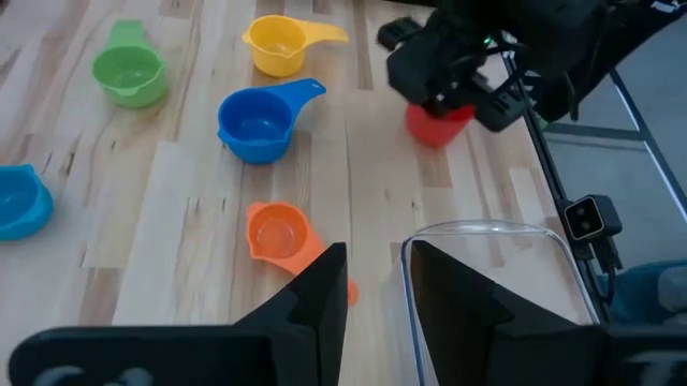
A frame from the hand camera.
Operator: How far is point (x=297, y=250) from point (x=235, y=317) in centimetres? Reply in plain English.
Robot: Between point (x=297, y=250) and point (x=235, y=317), the distance is 8 centimeters.
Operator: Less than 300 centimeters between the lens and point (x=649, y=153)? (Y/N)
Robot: Y
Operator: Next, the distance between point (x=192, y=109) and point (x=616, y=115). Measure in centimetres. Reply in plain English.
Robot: Straight-line distance, point (x=192, y=109) to point (x=616, y=115): 227 centimeters.
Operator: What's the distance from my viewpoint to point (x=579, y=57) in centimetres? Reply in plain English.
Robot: The image puts point (x=579, y=57) at a depth of 27 centimeters.
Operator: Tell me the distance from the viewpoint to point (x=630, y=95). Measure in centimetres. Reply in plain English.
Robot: From the lens, point (x=630, y=95) is about 199 centimeters away.
